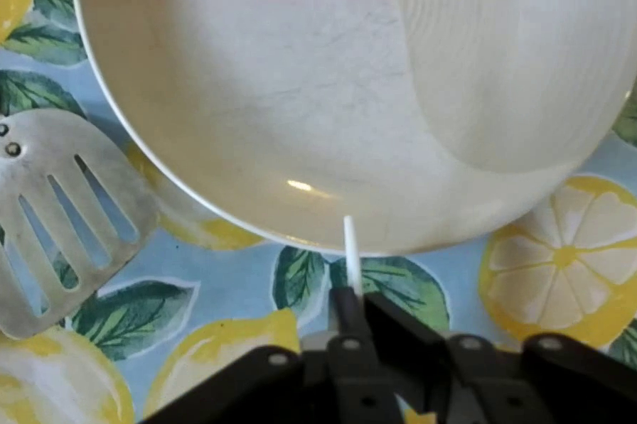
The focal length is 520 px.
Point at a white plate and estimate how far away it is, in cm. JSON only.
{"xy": [405, 114], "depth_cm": 21.8}
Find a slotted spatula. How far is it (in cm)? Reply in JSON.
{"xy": [38, 146], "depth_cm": 21.1}
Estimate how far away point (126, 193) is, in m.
0.200
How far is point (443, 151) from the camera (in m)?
0.216
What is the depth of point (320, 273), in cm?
22.4
